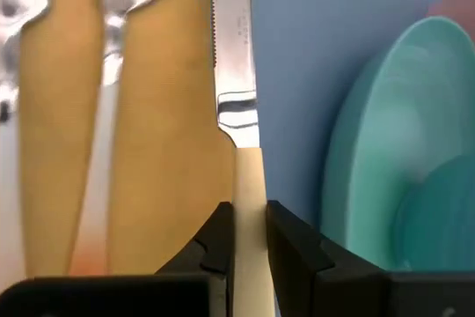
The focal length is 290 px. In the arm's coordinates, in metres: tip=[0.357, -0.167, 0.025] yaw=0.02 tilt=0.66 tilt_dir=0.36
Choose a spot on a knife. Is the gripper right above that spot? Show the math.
Knife: at (238, 105)
Going straight down, the gripper lands at: (209, 197)
Gap right in the picture ≈ -0.001 m
Gap up in the picture ≈ 0.040 m
Picture right, in the arm's axes = (cos(yaw), sin(yaw)) = (cos(0.02), sin(0.02)) = (1.000, 0.020)
Picture up, in the arm's axes = (-sin(yaw), cos(yaw)) = (-0.020, 1.000)
Move = gap right · picture right + gap up · picture up = -0.001 · (1.000, 0.020) + 0.040 · (-0.020, 1.000) = (-0.002, 0.040) m
Target = tip + move = (0.357, -0.167) + (-0.002, 0.040) = (0.355, -0.127) m
Length of the move = √((-0.002)² + 0.040²) = 0.040 m
Lined up (within 0.02 m)? 0.040 ≥ 0.02, so no
